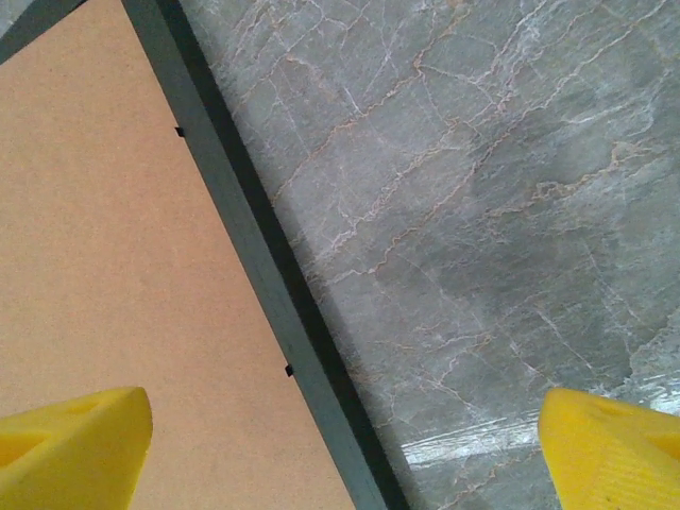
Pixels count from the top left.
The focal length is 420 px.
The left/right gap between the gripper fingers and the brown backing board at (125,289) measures 111mm to the left.
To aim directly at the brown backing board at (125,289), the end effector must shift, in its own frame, down.
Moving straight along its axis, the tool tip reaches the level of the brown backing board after 111mm.
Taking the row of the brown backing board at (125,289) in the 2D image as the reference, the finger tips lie below it.
